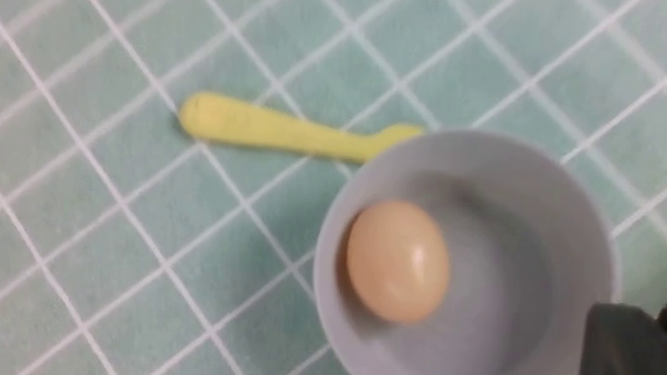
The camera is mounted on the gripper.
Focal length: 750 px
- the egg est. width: 4.7 cm.
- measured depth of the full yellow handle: 39.6 cm.
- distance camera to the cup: 34.8 cm.
